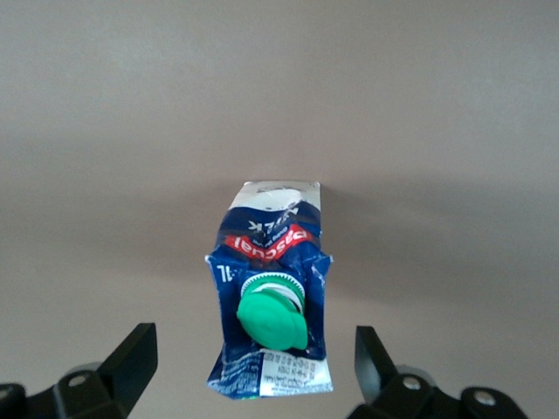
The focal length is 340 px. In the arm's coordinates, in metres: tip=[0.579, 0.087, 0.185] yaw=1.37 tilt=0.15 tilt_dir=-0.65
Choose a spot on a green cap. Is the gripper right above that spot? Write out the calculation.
Green cap: at (271, 316)
Spot straight below the gripper: (259, 333)
Error right in the picture ≈ 0.007 m
Error up in the picture ≈ 0.015 m
Picture right, in the arm's axes = (cos(yaw), sin(yaw)) = (cos(1.37), sin(1.37)) = (0.199, 0.980)
Picture up, in the arm's axes = (-sin(yaw), cos(yaw)) = (-0.980, 0.199)
Move = error right × picture right + error up × picture up = 0.007 × (0.199, 0.980) + 0.015 × (-0.980, 0.199) = (-0.013, 0.010) m
Goal = tip + move = (0.579, 0.087) + (-0.013, 0.010) = (0.566, 0.097) m
Length of the move = √((-0.013)² + 0.010²) = 0.016 m
Lined up (within 0.02 m)? 0.016 < 0.02, so yes
